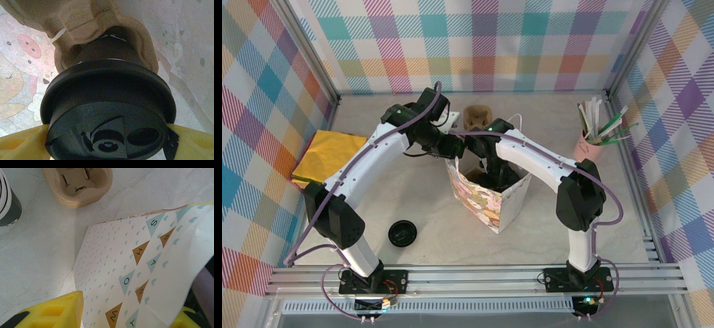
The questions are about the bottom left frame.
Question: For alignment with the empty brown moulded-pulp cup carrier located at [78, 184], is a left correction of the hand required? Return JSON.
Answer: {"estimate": true}

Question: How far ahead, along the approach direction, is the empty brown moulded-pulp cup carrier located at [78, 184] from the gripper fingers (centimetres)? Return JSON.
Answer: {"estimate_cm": 20.6}

